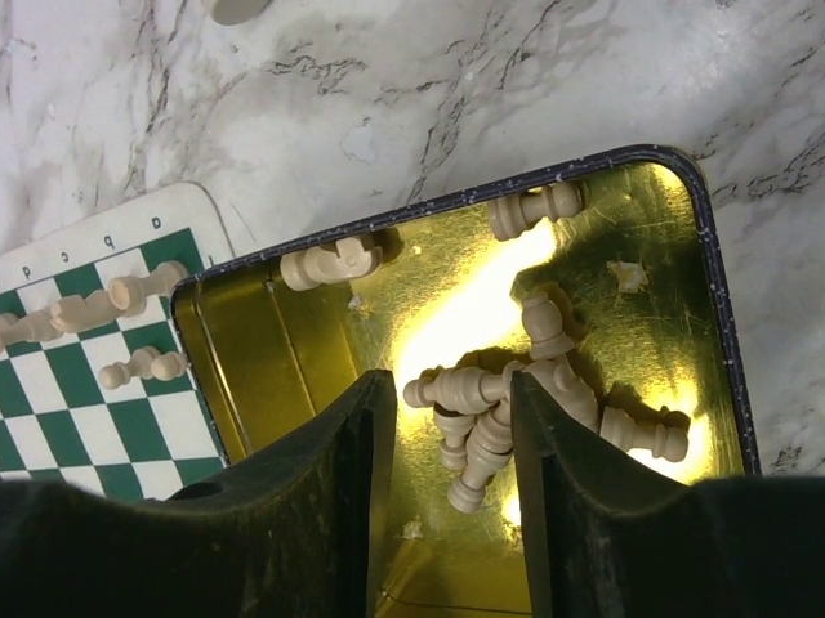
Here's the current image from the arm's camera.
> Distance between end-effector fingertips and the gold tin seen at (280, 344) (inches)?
4.2 inches
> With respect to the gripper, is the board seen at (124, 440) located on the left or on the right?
Left
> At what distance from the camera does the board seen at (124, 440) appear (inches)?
12.3 inches
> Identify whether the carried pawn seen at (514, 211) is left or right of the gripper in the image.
Right
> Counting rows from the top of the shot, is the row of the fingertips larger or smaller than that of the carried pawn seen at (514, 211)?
Larger
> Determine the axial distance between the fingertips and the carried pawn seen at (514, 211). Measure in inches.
2.0 inches
